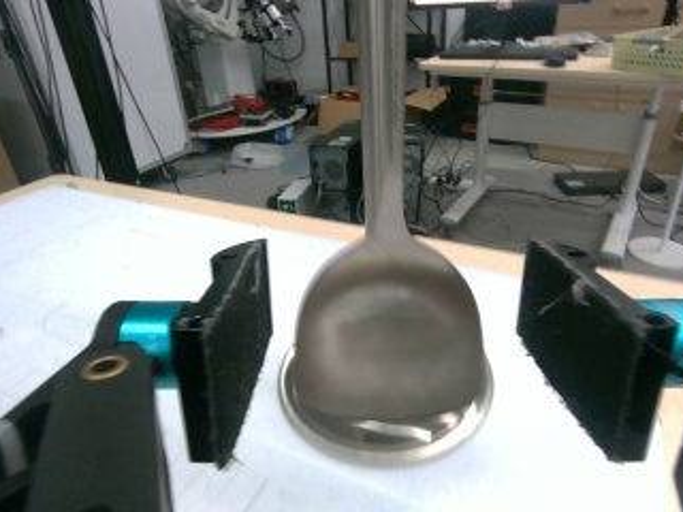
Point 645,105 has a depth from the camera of 1.6 m.
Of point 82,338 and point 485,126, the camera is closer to point 82,338.
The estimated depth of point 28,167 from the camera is 2.1 m.
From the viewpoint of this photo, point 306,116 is 3.3 m away.
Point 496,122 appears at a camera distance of 1.8 m.
